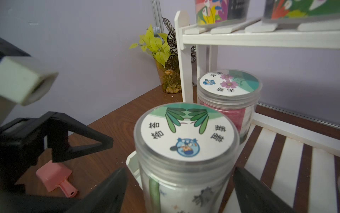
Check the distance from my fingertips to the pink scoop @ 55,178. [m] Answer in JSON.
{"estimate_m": 0.410}
